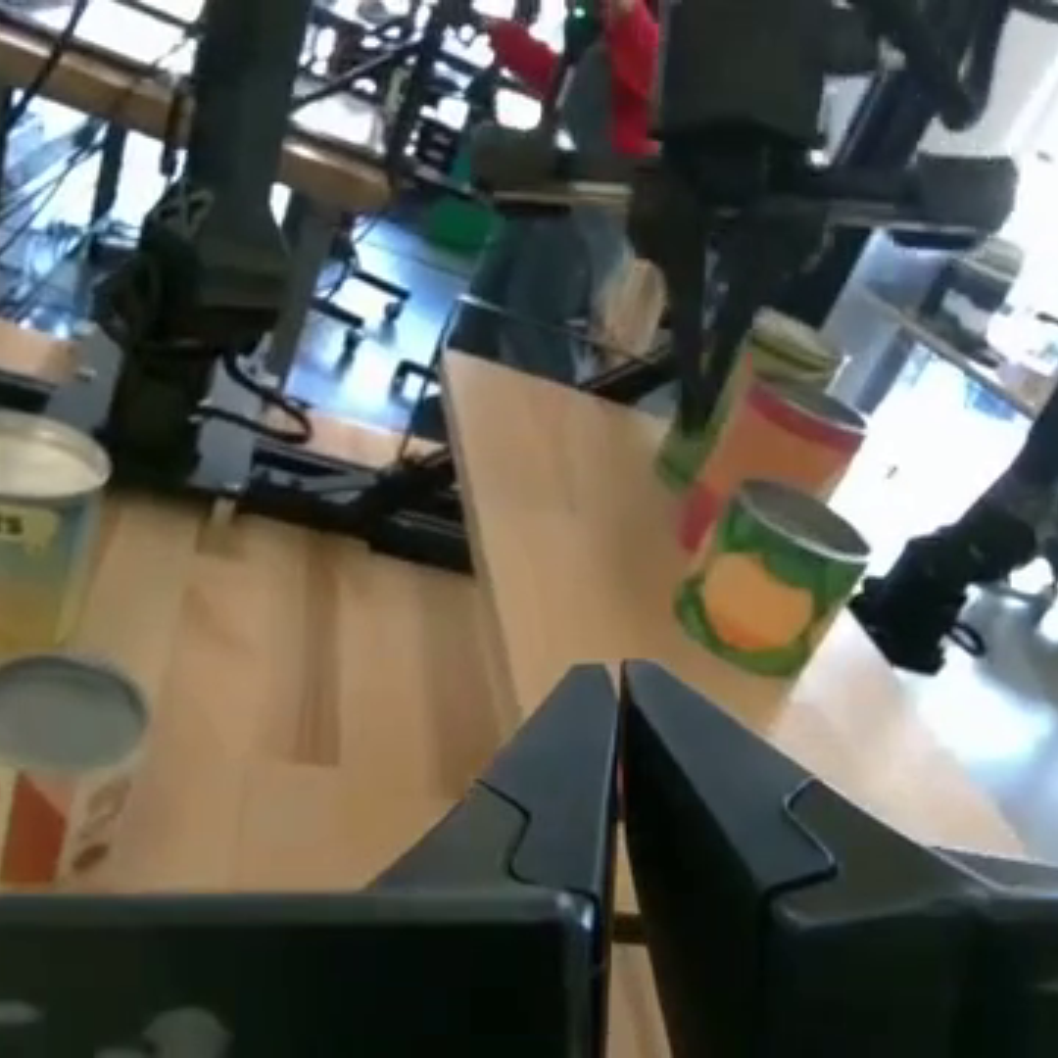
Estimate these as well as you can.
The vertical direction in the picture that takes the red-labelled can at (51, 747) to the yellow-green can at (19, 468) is up.
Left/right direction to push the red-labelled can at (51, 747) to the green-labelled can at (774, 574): right.
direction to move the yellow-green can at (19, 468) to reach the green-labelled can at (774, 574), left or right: right
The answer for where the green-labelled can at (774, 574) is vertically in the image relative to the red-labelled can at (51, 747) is up.
